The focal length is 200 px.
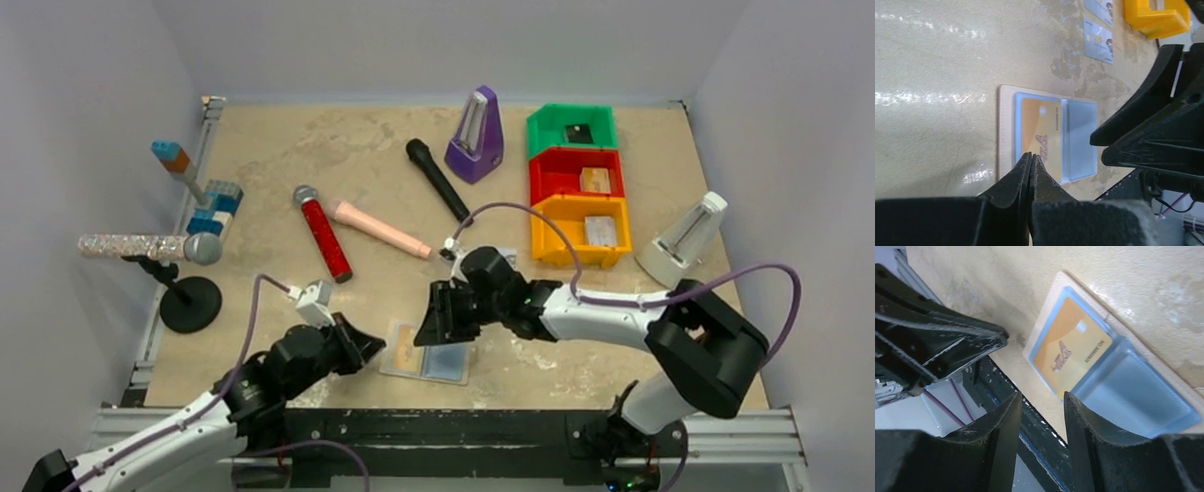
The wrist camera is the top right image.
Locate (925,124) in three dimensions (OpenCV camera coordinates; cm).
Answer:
(-8.0, 0.0, 13.5)

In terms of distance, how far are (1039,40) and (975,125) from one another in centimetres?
11.7

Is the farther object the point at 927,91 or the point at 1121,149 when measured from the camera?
the point at 1121,149

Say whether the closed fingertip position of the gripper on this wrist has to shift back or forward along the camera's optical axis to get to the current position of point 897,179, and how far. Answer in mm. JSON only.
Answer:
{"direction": "back", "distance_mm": 25}

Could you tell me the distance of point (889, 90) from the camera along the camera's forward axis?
0.12 metres

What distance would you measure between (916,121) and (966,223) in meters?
0.12

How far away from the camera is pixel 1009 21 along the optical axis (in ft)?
0.61

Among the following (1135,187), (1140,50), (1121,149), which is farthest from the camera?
(1140,50)

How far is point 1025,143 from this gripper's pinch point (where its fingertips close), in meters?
0.04

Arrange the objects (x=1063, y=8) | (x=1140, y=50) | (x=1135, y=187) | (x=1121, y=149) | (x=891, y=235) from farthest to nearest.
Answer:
(x=1140, y=50), (x=1135, y=187), (x=1063, y=8), (x=1121, y=149), (x=891, y=235)

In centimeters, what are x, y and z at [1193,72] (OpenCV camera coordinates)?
(12.9, -4.5, 17.1)

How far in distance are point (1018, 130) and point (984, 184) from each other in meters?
0.06

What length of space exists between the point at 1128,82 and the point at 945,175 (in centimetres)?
35.4

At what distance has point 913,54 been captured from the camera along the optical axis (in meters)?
0.13

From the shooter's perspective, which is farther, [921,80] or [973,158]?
[973,158]

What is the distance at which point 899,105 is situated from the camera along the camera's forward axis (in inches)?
4.90

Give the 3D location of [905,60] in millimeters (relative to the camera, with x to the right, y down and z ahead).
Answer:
(-88, -41, 127)

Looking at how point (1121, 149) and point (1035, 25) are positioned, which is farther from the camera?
point (1035, 25)

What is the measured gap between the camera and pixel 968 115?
157mm

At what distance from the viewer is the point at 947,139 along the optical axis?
145mm

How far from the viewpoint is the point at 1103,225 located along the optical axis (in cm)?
3.0

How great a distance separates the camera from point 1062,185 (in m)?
0.24

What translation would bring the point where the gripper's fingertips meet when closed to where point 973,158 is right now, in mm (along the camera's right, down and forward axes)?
(-47, 3, 11)

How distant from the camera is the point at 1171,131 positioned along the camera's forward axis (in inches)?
6.00

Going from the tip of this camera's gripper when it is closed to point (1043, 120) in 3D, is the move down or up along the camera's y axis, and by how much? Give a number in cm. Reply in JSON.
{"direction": "up", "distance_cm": 2.8}

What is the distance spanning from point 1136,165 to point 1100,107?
153mm

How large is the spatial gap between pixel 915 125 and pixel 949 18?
0.271ft
